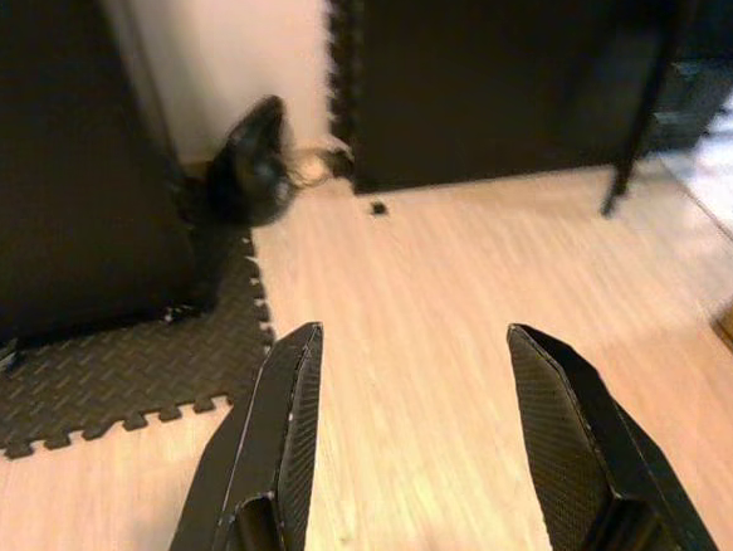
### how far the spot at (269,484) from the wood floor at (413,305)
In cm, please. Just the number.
87

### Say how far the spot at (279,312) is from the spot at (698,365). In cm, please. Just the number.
74

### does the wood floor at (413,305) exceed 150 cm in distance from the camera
No.

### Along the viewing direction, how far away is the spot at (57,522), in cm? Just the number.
71

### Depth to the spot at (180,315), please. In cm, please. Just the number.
91

